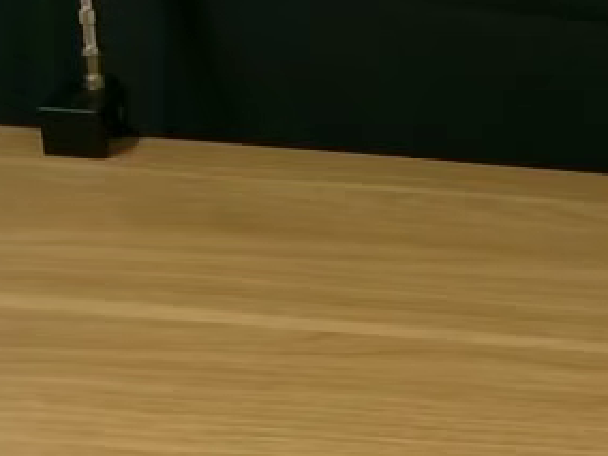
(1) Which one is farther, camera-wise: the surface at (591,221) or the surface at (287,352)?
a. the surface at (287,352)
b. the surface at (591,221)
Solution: b
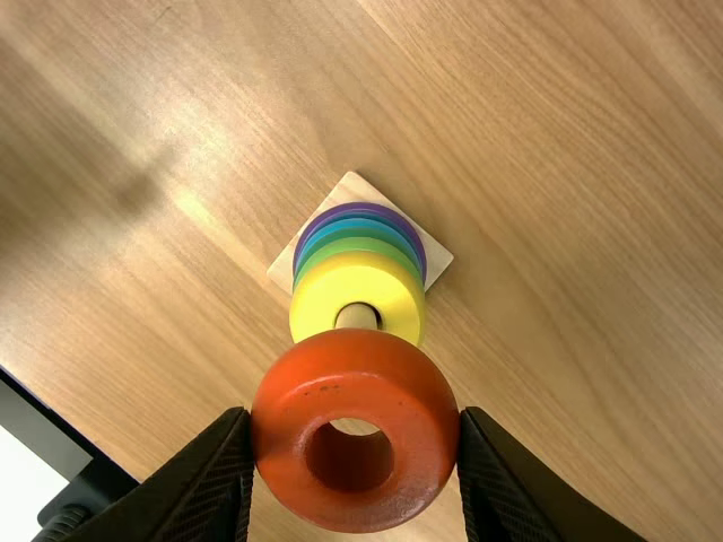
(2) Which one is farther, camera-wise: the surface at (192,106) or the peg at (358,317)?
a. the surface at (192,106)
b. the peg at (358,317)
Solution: a
